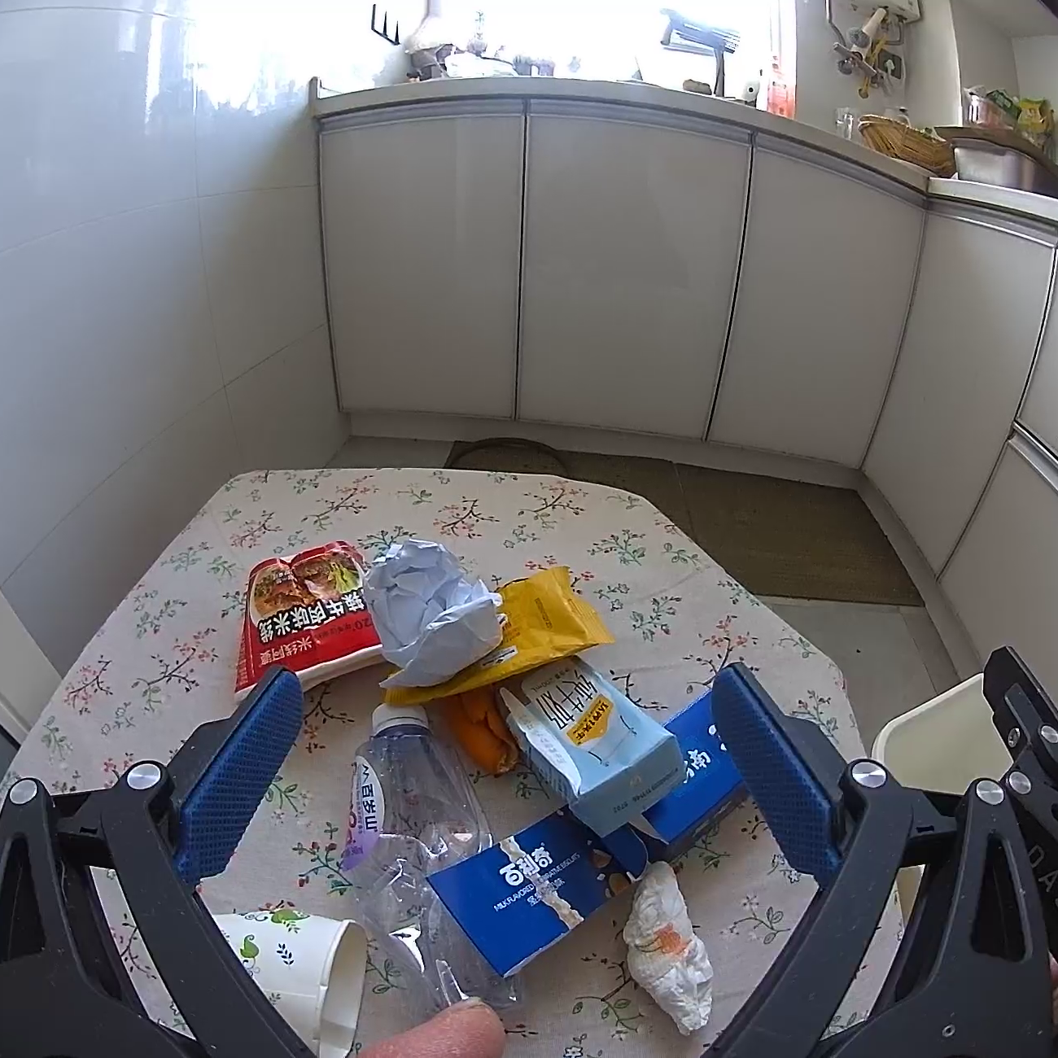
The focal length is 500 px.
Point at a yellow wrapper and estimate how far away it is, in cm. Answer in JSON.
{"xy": [553, 631], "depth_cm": 28.0}
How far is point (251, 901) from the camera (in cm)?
18.4
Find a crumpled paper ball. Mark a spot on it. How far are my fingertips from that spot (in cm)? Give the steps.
Where the fingertips would meet: at (509, 662), depth ≈ 13.1 cm
Crumpled paper ball: at (430, 611), depth ≈ 26.7 cm
Forward = object depth - fingertip depth = 26.7 - 13.1 = 13.6 cm
Right of the fingertips ≈ -4.3 cm
Down from the fingertips ≈ 0.9 cm
Straight-line distance = √(forward² + right² + down²) = √(13.6² + (-4.3)² + 0.9²) = 14.3 cm
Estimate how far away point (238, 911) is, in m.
0.178
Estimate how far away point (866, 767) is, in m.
0.061
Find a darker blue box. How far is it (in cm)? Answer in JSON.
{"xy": [707, 774], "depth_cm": 22.2}
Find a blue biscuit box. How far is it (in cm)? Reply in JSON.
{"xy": [536, 900], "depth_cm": 17.2}
